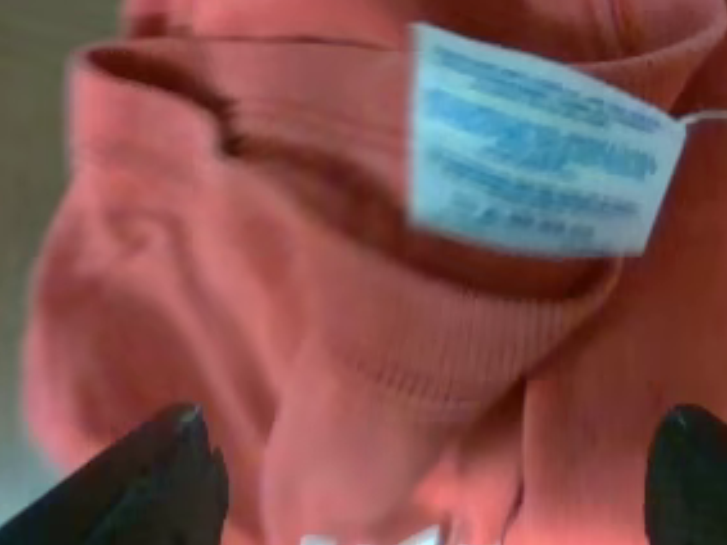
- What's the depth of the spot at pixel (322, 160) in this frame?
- The picture puts the spot at pixel (322, 160) at a depth of 156 millimetres.
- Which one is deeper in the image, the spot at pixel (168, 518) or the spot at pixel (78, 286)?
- Of the spot at pixel (78, 286) and the spot at pixel (168, 518), the one sitting further away is the spot at pixel (78, 286).
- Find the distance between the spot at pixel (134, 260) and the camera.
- Seen from the camera, the spot at pixel (134, 260) lies at a depth of 209 millimetres.
